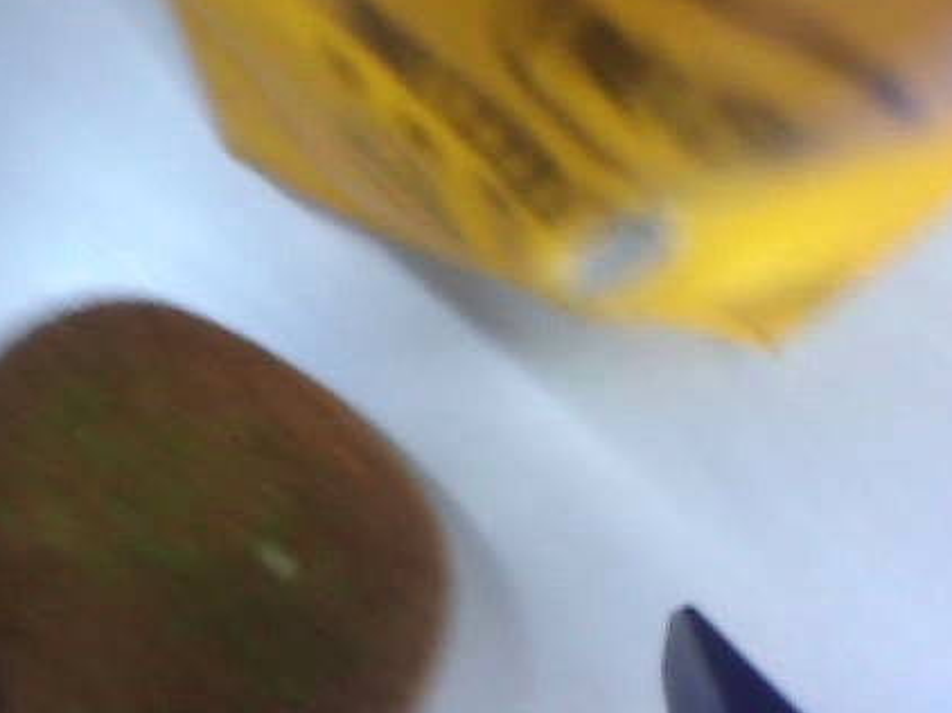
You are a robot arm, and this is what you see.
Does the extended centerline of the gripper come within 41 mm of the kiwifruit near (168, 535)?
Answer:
Yep
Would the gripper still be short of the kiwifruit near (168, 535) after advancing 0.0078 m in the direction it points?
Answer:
Yep
